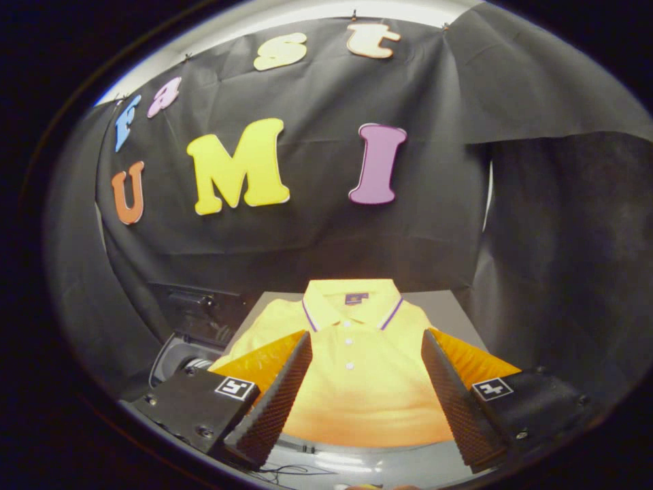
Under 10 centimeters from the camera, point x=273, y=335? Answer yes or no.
No.
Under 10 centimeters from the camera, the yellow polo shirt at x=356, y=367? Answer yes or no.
No.
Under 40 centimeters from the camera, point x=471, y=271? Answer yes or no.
No.
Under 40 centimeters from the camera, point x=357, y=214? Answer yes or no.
No.
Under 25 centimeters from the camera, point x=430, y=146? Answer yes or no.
No.
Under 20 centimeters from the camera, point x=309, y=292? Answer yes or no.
No.
